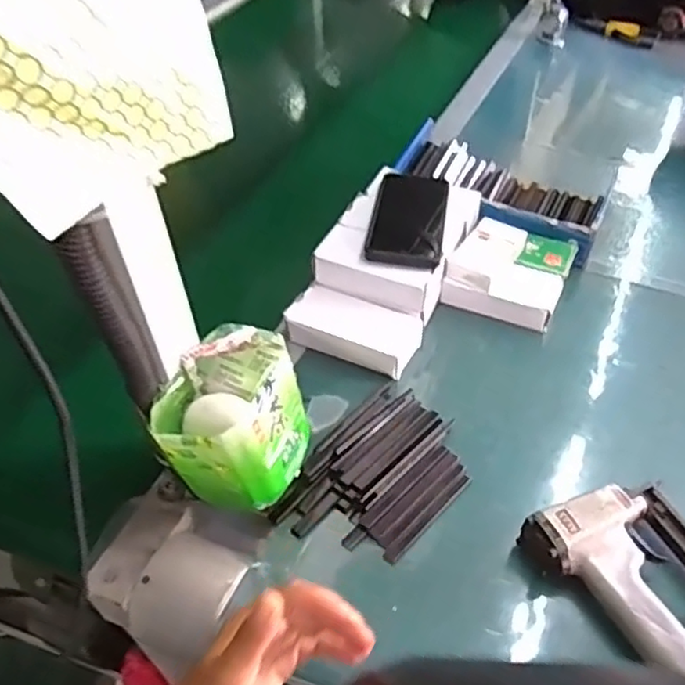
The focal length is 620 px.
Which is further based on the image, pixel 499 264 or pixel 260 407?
pixel 499 264

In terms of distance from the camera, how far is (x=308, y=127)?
206.7 centimetres

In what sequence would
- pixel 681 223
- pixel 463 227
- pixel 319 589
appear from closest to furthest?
pixel 319 589
pixel 463 227
pixel 681 223

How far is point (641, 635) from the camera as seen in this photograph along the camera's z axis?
0.392m

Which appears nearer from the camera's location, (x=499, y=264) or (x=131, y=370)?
(x=131, y=370)

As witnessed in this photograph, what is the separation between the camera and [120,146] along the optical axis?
37.4 centimetres

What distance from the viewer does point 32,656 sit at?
1.136 meters

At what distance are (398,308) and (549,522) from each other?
0.298 metres

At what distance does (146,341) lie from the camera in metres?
0.440

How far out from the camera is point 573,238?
2.485 ft

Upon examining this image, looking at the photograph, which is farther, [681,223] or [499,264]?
[681,223]

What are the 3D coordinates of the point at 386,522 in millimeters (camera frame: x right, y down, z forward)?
(39, 153, 499)

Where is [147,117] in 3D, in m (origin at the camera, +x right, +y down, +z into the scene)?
(-0.095, -0.107, 0.377)

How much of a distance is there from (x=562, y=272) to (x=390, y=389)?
26.2cm

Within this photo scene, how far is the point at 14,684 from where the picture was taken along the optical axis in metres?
1.113

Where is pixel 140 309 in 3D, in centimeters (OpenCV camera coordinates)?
(-12.1, -1.2, 42.9)

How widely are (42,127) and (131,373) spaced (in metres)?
0.156

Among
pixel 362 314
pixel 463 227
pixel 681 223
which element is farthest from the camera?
pixel 681 223

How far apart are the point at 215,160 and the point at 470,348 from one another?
55.74 inches

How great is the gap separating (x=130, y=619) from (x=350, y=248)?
1.375 feet

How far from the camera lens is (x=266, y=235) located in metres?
2.120

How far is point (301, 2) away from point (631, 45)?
0.858 metres

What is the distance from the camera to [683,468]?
556mm
